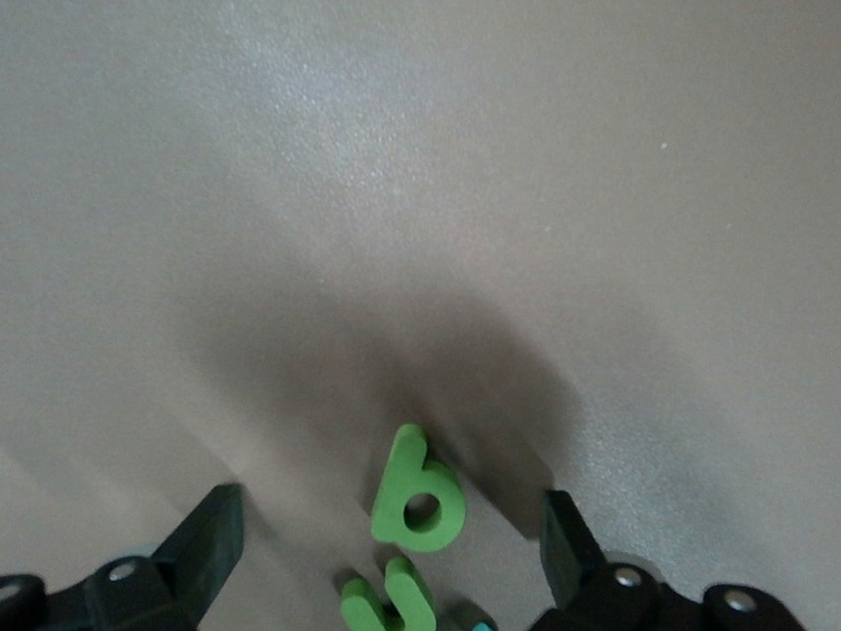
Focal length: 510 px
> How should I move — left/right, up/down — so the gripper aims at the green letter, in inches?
right 0.3 inches and up 0.6 inches
